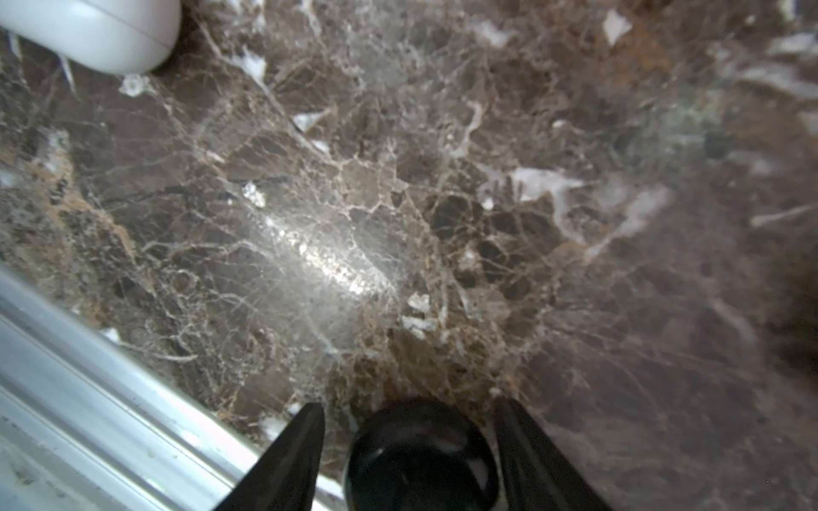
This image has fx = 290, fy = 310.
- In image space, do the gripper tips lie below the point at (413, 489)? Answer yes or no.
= no
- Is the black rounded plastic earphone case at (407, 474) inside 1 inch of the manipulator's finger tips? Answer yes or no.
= yes
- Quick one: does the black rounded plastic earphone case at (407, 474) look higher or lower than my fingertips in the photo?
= lower
